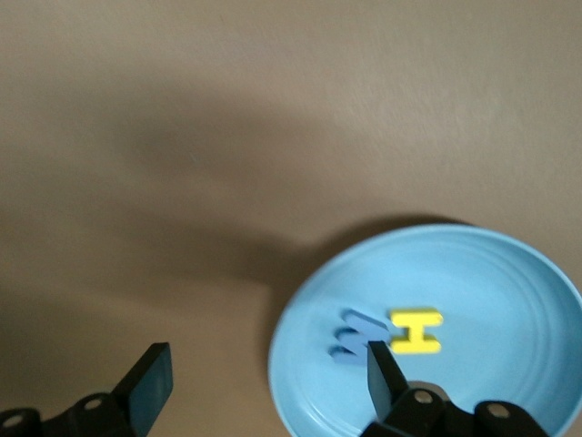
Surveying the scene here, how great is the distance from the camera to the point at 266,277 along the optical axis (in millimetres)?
228

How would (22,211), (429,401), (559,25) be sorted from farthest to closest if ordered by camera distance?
(22,211) > (559,25) > (429,401)

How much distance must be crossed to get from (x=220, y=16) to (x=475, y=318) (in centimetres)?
23.7

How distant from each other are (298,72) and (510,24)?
4.46 inches

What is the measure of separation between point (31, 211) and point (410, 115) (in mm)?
240

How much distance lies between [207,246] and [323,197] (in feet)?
0.260

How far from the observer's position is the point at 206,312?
23.8cm

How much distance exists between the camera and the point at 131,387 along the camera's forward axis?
0.115 m

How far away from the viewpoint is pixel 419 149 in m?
0.202

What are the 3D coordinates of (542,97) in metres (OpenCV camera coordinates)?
(0.137, -0.067, 0.192)

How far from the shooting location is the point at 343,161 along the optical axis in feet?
0.675

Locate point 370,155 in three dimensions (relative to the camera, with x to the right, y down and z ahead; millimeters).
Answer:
(45, -38, 204)

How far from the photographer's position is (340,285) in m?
0.219

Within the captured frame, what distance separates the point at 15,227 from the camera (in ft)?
0.740

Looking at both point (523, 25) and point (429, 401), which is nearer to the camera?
point (429, 401)

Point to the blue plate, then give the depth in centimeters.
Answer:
[509,291], 21.9 centimeters

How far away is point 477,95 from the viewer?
0.193 meters

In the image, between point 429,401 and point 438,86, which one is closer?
point 429,401
